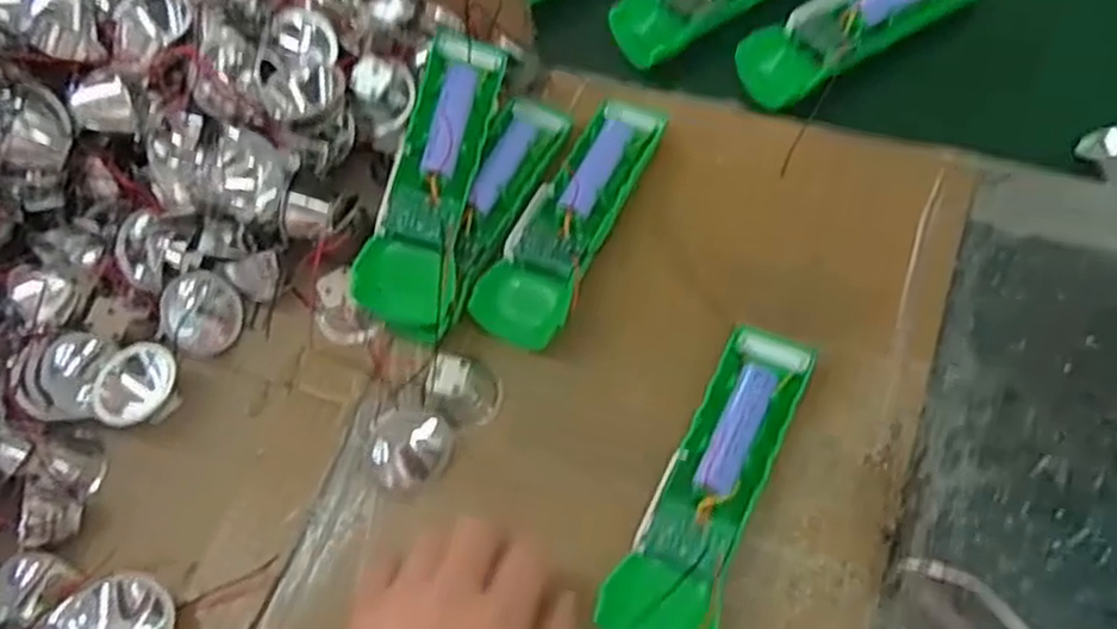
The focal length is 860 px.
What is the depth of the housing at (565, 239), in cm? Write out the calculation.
Edges: (628, 103), (503, 340)
Physical size ≈ 15.2 cm
Size in pixels = sqrt((628 - 503)^2 + (340 - 103)^2) = 268 px
Distance from the camera = focal length * physical size / size in pixels = 860 * 15.2 / 268 = 48.8 cm
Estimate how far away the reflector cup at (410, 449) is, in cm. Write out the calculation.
Edges: (366, 449), (455, 449)
Physical size ≈ 4.5 cm
Size in pixels = 455 - 366 = 89 px
Distance from the camera = focal length * physical size / size in pixels = 860 * 4.5 / 89 = 43.5 cm
